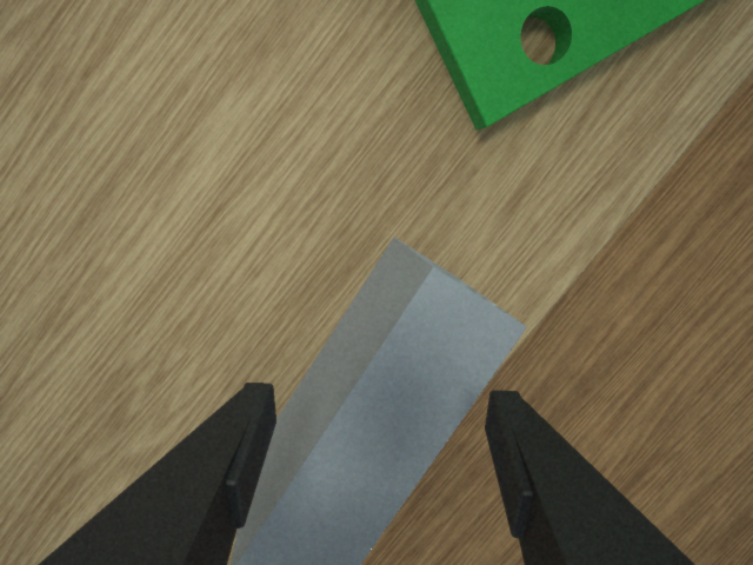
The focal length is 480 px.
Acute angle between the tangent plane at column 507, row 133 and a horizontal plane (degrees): 0
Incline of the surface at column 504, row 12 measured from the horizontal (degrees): 0
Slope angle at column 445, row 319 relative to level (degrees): 0
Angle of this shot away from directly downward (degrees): 15
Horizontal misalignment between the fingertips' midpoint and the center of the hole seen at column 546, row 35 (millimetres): 136
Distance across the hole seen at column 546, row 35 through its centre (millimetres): 22
